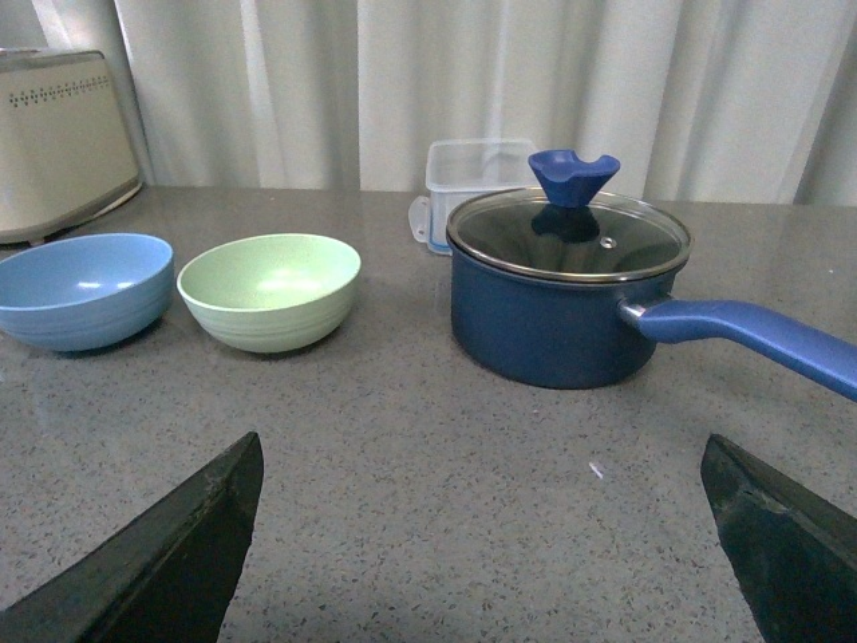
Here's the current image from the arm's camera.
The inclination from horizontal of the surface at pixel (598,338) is 84 degrees.
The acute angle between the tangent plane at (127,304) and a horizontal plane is 75 degrees.
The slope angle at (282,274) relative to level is 59 degrees.
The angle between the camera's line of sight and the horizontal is 30 degrees.
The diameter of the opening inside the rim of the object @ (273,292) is 0.13 m.
